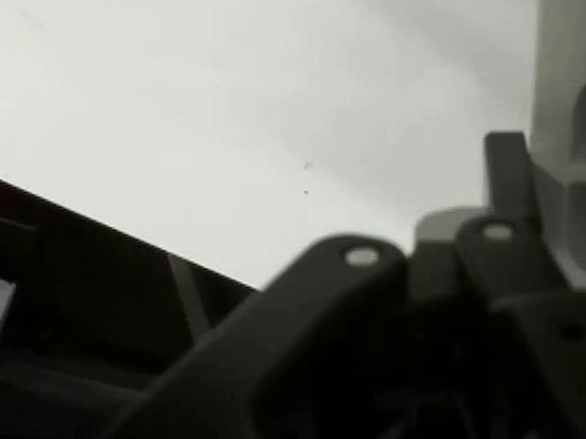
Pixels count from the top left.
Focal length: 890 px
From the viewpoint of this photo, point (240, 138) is 339 mm away.
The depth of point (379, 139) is 334 mm.
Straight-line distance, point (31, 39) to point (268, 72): 79 mm.
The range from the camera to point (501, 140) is 156 mm.
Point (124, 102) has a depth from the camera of 333 mm.
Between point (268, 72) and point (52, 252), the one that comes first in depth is point (268, 72).
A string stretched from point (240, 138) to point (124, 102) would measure 42 mm.
